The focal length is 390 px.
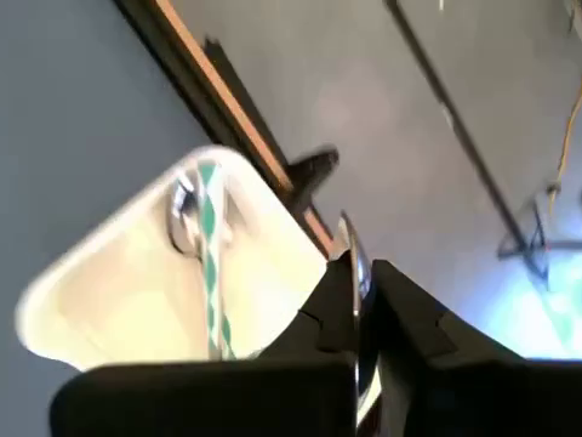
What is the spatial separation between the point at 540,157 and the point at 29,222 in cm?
249.5

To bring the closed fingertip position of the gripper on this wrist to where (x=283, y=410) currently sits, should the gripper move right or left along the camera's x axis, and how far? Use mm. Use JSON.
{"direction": "left", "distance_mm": 19}

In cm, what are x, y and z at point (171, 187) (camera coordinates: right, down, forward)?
(-8.3, -2.2, 28.4)

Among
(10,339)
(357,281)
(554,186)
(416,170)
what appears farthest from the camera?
(554,186)

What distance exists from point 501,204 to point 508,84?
25.98 inches

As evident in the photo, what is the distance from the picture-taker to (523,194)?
2056 mm

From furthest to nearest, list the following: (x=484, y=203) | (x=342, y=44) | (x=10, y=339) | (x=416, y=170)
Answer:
1. (x=484, y=203)
2. (x=416, y=170)
3. (x=342, y=44)
4. (x=10, y=339)

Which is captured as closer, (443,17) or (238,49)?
(238,49)

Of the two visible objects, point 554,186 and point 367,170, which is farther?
point 554,186

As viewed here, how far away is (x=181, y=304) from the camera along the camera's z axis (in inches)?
11.33

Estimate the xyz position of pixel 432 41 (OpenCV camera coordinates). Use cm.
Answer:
(65.1, -81.1, 176.6)

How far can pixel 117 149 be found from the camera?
277mm

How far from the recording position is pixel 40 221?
10.07 inches

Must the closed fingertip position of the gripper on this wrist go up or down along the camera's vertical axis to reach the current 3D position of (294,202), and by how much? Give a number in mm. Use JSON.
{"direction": "up", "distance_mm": 32}

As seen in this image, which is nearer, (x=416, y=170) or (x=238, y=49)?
(x=238, y=49)

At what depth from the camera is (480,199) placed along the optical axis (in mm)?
1882

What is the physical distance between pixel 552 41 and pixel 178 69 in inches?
108.73

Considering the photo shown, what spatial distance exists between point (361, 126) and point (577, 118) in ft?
5.83

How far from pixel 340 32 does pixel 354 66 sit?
139 mm

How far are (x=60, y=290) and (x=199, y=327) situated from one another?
92 mm

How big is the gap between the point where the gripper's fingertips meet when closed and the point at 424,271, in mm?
1696

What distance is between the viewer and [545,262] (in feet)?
7.01

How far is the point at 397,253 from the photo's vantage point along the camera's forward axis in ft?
5.31

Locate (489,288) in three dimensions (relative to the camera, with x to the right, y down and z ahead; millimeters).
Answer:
(992, 349, 1900)

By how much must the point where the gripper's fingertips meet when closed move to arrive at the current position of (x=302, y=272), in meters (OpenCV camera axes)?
(-0.010, 0.016, 0.147)

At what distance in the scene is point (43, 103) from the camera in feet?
0.85

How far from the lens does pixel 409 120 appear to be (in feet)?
5.50
